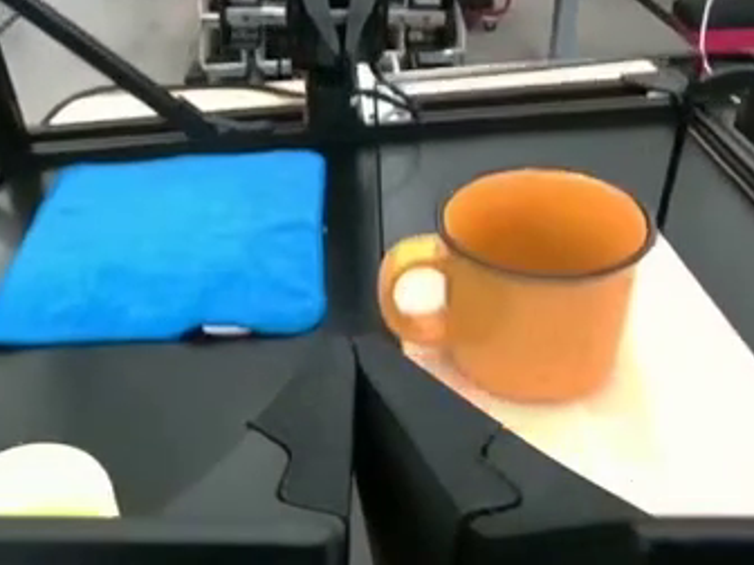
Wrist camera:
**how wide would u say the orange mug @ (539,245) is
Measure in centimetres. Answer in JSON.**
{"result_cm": 12}

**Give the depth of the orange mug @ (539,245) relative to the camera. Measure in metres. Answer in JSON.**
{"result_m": 0.43}

